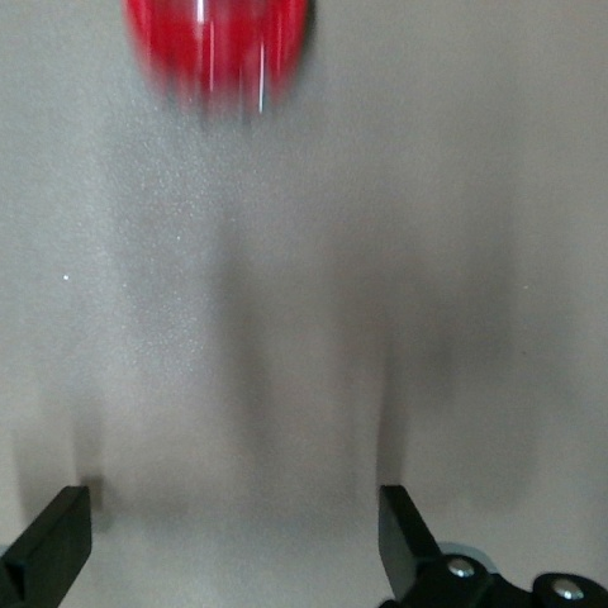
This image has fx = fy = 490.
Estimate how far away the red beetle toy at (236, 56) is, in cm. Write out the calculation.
True size ≈ 4.4 cm
Edge pixels: (138, 56), (299, 56)
Size in pixels = 299 - 138 = 161 px
Depth = focal length × true size / size in pixels = 490 × 4.4 / 161 = 13.4 cm
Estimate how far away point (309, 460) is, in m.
0.149
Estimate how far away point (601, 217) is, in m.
0.141
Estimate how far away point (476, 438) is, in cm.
14.9
